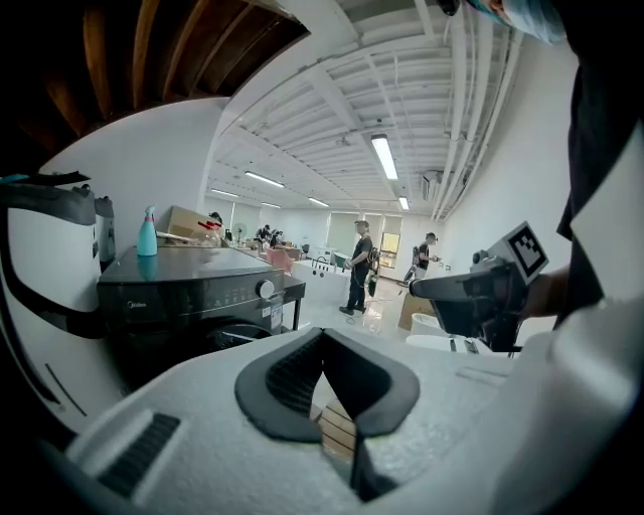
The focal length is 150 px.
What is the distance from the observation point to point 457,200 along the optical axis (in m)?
2.80

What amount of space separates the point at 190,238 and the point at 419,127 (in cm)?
277.5

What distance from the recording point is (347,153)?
2.51 m

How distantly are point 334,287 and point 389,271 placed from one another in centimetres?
296.8

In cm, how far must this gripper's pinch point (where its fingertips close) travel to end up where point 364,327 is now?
254.7

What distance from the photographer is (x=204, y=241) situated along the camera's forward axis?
95.4cm

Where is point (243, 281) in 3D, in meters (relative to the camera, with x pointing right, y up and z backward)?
(-0.255, -0.083, -0.454)

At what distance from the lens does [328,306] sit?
289.6cm

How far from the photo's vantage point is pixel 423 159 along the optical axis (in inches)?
82.27

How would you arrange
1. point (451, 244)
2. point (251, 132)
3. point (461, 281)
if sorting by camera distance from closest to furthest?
point (461, 281)
point (251, 132)
point (451, 244)

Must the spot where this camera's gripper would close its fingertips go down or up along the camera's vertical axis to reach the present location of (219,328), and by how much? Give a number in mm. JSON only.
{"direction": "down", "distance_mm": 174}

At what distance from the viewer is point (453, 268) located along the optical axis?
8.804 feet

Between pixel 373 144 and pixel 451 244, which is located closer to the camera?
pixel 373 144

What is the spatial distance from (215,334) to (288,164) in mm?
3535

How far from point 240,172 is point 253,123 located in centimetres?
240.7

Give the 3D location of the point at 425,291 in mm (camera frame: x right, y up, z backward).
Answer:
(132, -46, -172)

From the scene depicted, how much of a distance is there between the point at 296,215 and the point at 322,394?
542.7cm

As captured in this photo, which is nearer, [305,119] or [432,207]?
[305,119]

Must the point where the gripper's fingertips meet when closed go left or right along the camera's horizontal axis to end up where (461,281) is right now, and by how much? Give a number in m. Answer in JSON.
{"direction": "right", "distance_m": 0.164}

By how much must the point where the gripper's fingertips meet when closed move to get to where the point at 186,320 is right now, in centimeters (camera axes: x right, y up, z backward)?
(-37.4, -12.2, -20.1)

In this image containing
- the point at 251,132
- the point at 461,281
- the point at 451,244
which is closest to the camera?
the point at 461,281

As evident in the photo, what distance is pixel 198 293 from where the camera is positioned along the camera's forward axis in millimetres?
338

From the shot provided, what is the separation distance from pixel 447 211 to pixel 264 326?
541.0cm

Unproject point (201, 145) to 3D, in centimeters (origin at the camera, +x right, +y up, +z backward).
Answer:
(-130.5, 119.6, -117.1)

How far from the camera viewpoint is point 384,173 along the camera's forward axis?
2.72m

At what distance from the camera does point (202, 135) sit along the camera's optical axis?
1129 mm

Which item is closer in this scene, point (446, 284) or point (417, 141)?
point (446, 284)
